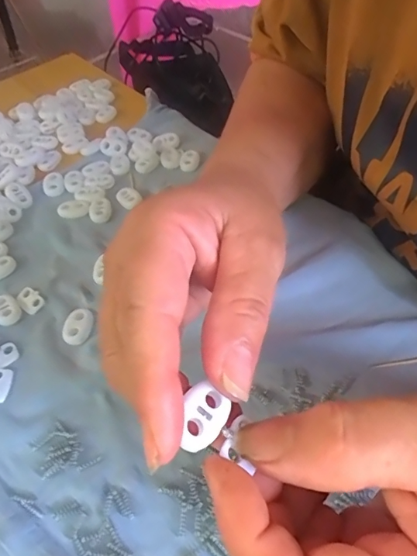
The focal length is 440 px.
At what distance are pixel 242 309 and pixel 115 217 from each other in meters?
0.192

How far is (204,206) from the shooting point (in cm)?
16.2

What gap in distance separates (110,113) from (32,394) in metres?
0.263

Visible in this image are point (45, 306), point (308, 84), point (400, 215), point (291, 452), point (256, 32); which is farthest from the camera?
point (256, 32)

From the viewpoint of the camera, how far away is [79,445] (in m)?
0.216

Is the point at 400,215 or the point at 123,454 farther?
the point at 400,215

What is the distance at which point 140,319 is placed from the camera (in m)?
0.134

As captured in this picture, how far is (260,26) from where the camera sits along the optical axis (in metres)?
0.341

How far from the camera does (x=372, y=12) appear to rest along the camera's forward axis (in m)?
0.226

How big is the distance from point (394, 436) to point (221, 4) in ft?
3.710

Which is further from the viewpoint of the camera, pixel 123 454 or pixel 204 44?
pixel 204 44

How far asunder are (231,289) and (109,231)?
7.01 inches

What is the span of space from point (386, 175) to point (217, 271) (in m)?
0.141

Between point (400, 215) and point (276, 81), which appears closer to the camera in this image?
point (400, 215)

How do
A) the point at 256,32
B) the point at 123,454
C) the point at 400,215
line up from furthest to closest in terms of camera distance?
the point at 256,32
the point at 400,215
the point at 123,454

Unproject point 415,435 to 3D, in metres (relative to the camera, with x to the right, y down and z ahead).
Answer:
(0.056, 0.042, 0.120)

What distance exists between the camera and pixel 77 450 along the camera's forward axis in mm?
215

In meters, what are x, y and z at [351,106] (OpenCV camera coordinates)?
(0.083, -0.100, 0.253)

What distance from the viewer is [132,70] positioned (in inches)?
27.58

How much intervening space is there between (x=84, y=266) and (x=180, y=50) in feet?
1.829

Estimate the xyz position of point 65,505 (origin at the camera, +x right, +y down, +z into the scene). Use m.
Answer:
(-0.063, 0.100, 0.200)

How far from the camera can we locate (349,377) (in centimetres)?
22.8

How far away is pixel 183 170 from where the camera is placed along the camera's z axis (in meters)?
0.342
